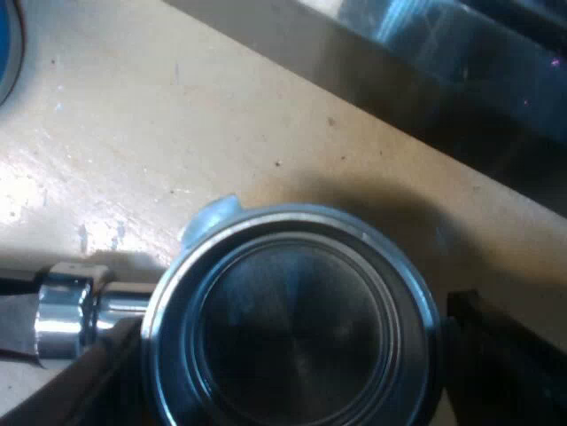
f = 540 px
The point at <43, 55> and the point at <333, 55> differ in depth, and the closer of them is the point at <333, 55>.
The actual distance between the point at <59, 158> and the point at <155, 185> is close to 2.7 centimetres.
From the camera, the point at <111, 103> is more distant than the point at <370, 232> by 3.9 centimetres.
